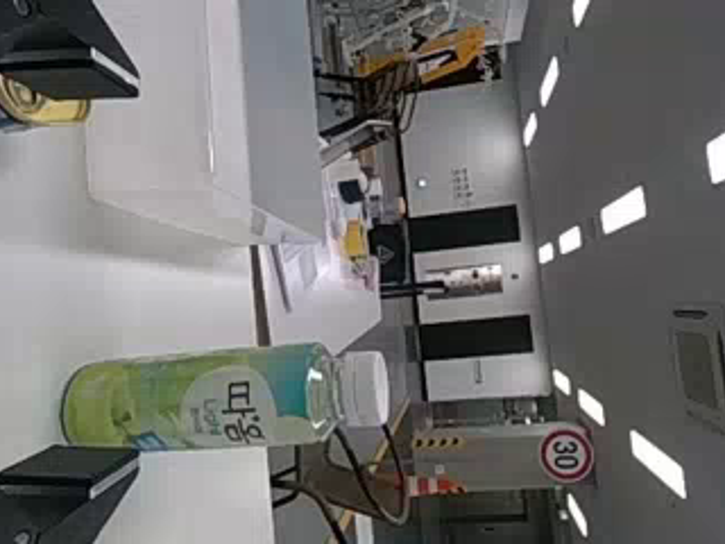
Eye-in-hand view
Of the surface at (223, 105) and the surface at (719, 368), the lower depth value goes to the surface at (223, 105).
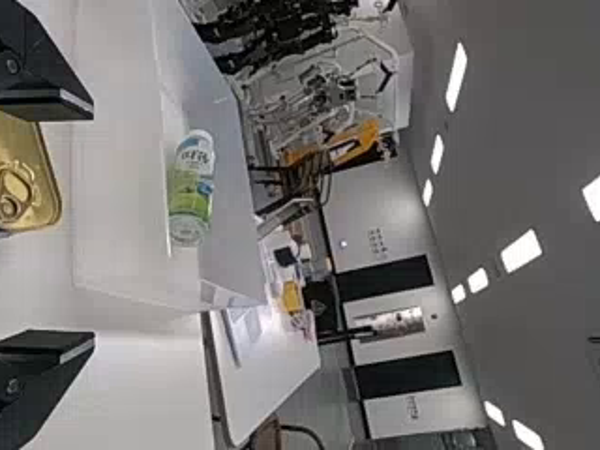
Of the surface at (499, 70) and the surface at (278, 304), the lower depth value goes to the surface at (278, 304).
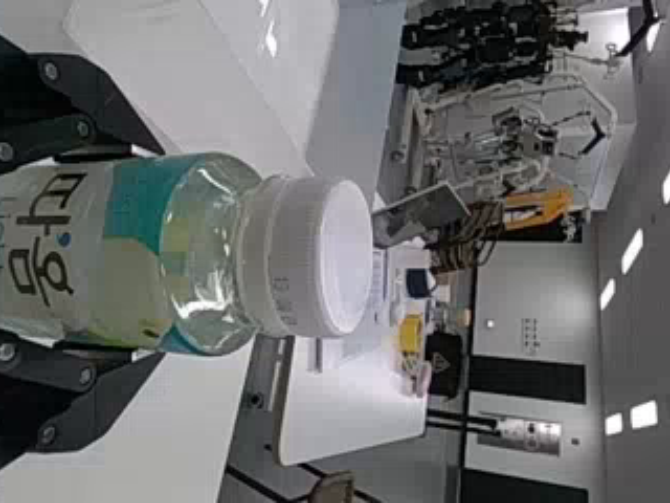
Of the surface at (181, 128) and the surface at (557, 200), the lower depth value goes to the surface at (181, 128).
